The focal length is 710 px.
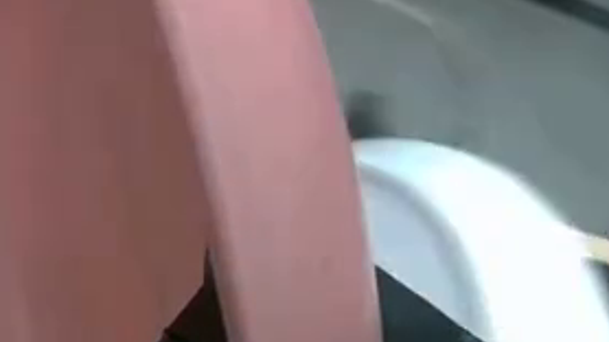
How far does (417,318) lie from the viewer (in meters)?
0.08

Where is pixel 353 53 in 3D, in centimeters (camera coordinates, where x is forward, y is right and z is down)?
(153.3, 10.2, -25.1)

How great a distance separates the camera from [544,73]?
1.66 m

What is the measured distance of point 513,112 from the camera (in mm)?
1592

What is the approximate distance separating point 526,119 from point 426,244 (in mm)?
1447

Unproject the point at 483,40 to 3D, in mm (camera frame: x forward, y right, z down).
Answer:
(1646, 402, -296)

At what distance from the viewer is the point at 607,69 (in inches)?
67.63

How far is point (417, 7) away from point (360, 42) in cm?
18.3

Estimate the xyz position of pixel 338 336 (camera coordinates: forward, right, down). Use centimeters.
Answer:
(6.7, 0.3, 1.5)

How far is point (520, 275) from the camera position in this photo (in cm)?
21.3

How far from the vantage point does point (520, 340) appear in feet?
0.65

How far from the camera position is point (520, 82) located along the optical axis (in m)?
1.63

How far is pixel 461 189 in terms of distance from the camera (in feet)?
0.78

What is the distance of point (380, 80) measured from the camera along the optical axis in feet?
5.01
